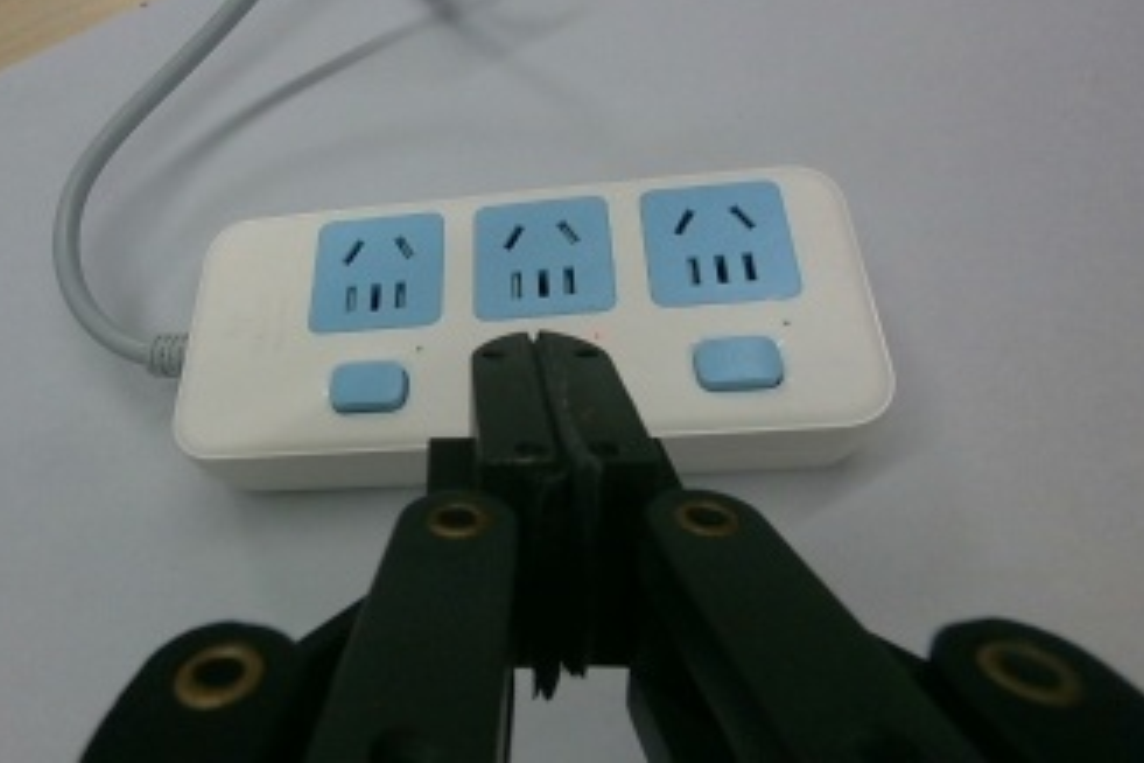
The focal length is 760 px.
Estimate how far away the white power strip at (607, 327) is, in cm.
18.2
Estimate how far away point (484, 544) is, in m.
0.068
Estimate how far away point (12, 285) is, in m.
0.254
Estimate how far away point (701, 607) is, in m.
0.060
